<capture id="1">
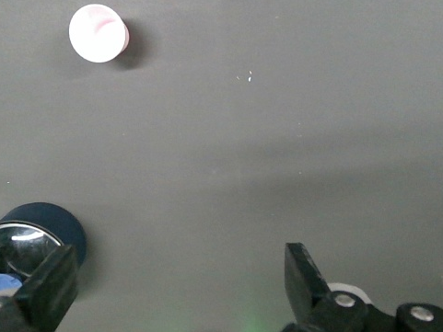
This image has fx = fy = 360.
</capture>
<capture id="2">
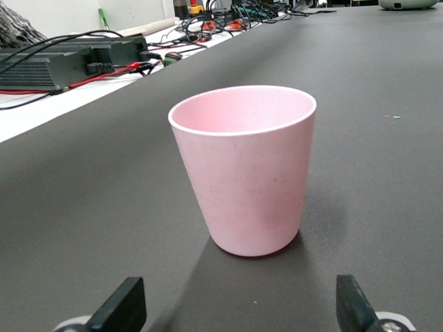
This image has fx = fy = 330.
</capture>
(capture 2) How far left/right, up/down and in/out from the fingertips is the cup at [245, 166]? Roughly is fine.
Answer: Right 0 cm, up 7 cm, back 1 cm
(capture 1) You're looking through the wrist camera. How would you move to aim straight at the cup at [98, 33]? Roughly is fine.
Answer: Left 14 cm, up 17 cm
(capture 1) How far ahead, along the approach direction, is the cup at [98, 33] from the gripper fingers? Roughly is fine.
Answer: 36 cm
